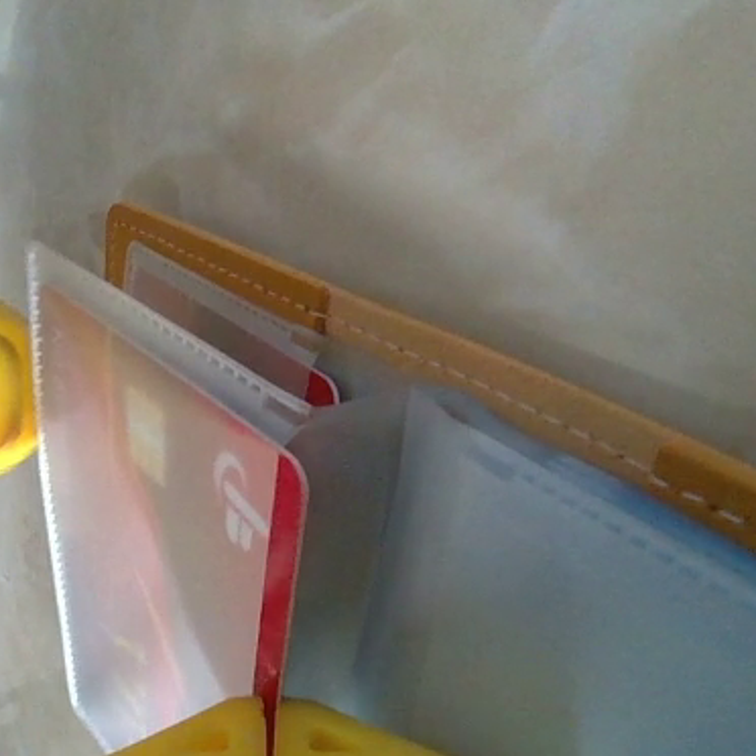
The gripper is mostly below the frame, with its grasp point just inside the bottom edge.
(1) Q: in the gripper's own frame, how should the end effector translate to align with the red credit card @ 175,505 (centimetres)? Just the number. Positive means right and down.
Solution: [-1.1, -2.1]
(2) Give me the range from the camera to the red credit card @ 175,505. [centimetres] Just the number.
Solution: 10.1
